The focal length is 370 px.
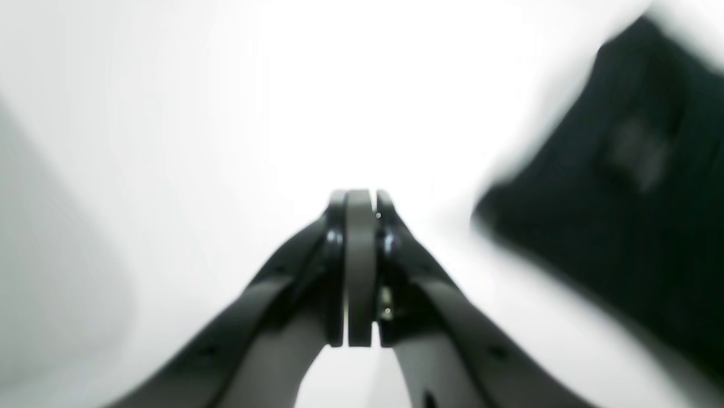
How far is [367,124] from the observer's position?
264 mm

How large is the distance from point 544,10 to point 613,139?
4.07 inches

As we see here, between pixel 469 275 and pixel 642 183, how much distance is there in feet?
0.44

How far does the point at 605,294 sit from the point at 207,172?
0.29m

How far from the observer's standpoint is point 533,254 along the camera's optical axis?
0.25m

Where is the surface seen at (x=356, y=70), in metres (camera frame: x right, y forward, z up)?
(-0.004, 0.269, 0.096)

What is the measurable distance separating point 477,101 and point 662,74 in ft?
0.42

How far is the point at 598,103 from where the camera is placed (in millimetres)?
258

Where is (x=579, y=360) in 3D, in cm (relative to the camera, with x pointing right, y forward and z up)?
(14.5, 24.2, -10.5)

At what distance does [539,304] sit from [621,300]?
0.06 metres

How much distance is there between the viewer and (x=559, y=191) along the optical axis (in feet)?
0.84

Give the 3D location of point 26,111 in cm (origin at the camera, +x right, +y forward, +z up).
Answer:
(-24.4, 26.2, 6.7)

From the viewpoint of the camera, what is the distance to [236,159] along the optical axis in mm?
266

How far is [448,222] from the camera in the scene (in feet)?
0.84

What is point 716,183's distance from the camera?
0.25 metres

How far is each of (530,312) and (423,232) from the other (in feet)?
0.29

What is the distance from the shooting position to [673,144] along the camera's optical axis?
0.838ft

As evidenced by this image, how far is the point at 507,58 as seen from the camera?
26.5 centimetres
